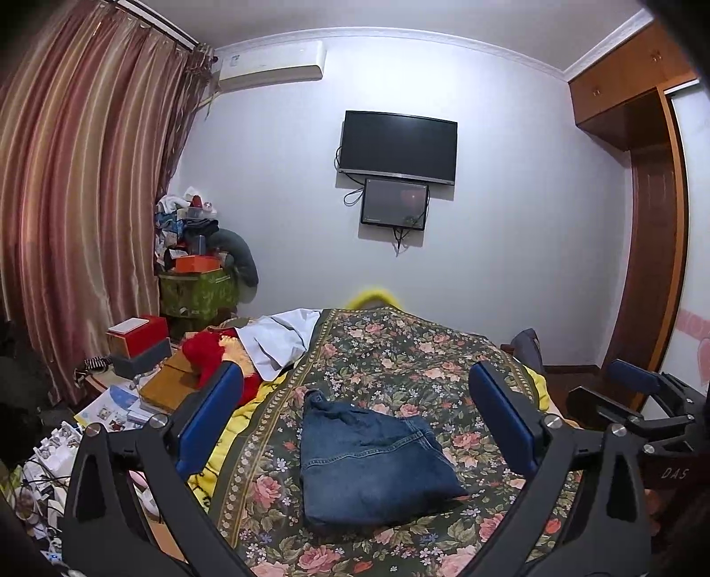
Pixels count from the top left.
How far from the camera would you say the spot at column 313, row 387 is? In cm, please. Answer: 63.6
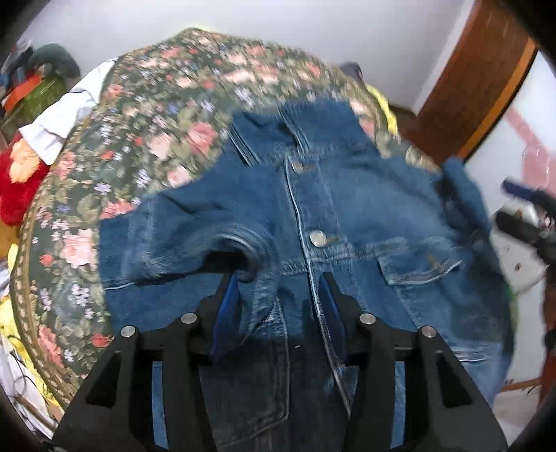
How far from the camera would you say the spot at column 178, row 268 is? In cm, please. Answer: 18.0
